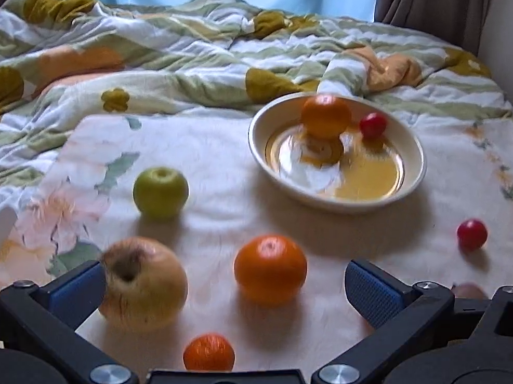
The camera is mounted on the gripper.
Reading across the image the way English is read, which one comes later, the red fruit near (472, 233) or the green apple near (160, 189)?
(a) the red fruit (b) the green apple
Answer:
a
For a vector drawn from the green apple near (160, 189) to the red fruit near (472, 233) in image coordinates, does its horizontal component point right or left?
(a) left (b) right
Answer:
b
